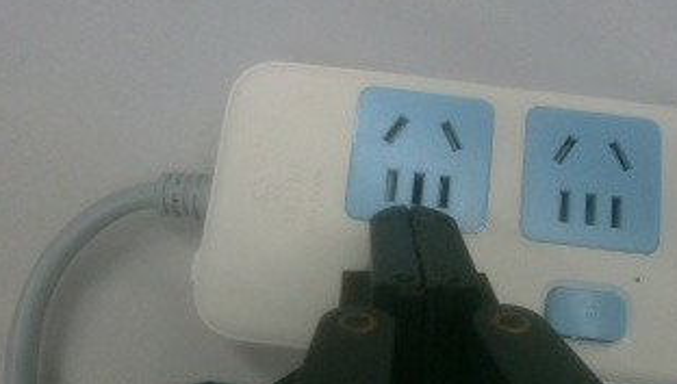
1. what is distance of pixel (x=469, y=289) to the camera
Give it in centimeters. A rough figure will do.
It's about 7 cm away.
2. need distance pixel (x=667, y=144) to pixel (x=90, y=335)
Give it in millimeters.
About 165 mm apart.
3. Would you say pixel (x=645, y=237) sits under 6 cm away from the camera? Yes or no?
No.
